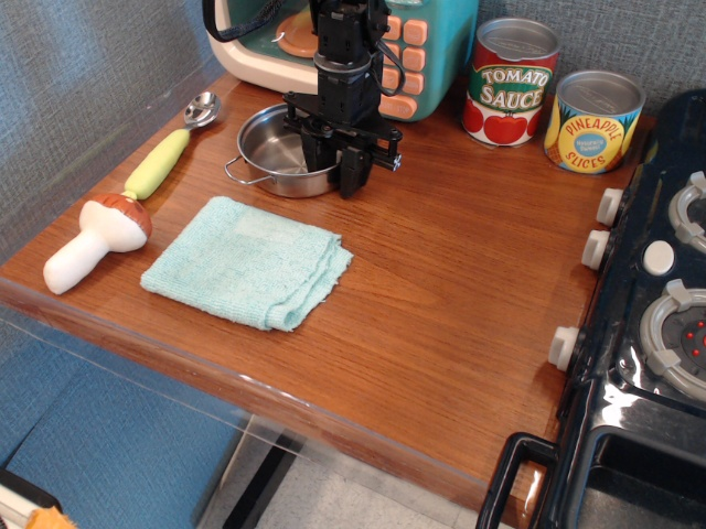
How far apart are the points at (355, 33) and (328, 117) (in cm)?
7.0
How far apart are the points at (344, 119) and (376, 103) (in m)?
0.040
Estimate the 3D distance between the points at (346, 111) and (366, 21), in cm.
6.3
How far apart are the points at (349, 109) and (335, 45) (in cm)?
4.7
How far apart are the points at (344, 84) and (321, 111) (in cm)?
3.4
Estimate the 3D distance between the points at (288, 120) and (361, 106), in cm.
6.5
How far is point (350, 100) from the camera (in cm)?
47.3
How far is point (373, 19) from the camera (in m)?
0.435
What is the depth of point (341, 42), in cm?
44.7
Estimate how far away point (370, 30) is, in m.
0.440
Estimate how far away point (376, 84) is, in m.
0.498
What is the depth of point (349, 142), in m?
0.503
